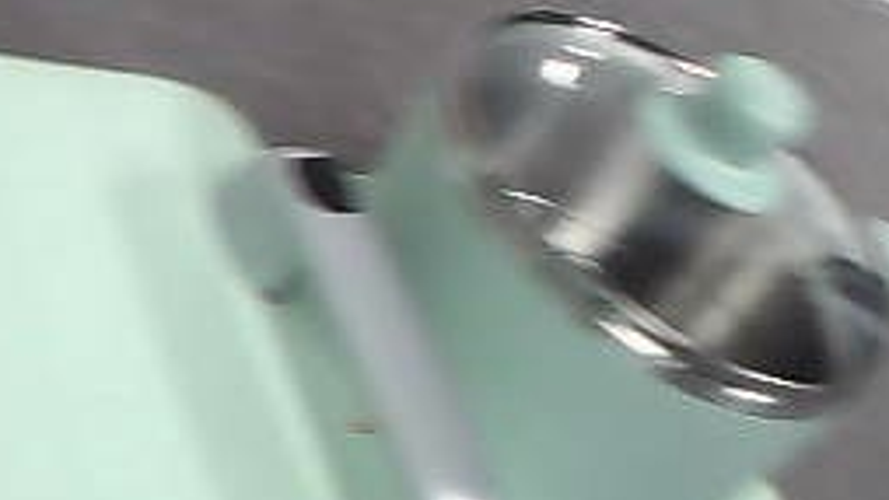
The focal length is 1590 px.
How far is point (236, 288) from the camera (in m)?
0.43
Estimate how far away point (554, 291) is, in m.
0.41
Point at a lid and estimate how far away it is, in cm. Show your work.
Pixel: (638, 173)
Endpoints: (518, 15), (859, 382)
Apparent span = √((859 - 518)² + (382 - 15)²) = 501 px
Actual span ≈ 15.0 cm
Distance = focal length · actual span / apparent span = 1590 · 15.0 / 501 = 47.6 cm
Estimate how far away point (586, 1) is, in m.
0.90
